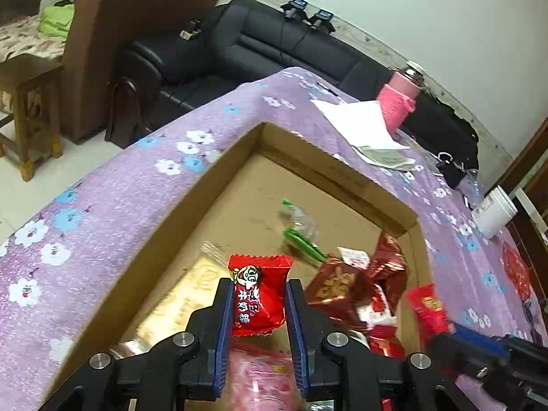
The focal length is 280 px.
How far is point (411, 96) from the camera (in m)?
0.48
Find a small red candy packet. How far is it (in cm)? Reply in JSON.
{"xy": [258, 293], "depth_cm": 11.5}
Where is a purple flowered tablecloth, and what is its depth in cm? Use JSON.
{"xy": [36, 288], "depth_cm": 10.9}
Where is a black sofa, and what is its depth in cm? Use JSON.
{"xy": [284, 50], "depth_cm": 128.8}
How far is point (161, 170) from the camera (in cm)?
20.4
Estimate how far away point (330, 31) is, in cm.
130.2
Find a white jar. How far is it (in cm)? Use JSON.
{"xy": [494, 211], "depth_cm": 46.0}
